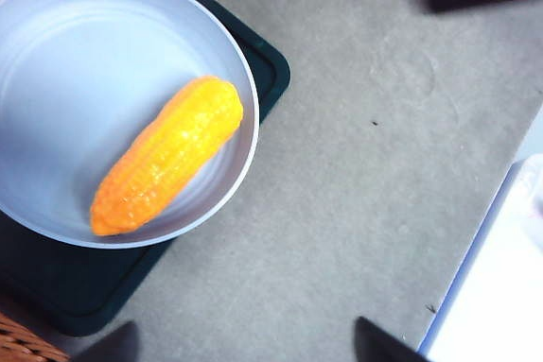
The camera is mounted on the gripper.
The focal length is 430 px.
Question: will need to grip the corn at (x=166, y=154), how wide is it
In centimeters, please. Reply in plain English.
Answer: Just about 4 cm.

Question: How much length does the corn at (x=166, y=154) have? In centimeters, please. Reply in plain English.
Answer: 13 cm or so.

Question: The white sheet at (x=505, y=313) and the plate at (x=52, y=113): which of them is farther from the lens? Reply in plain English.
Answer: The white sheet is the farther one.

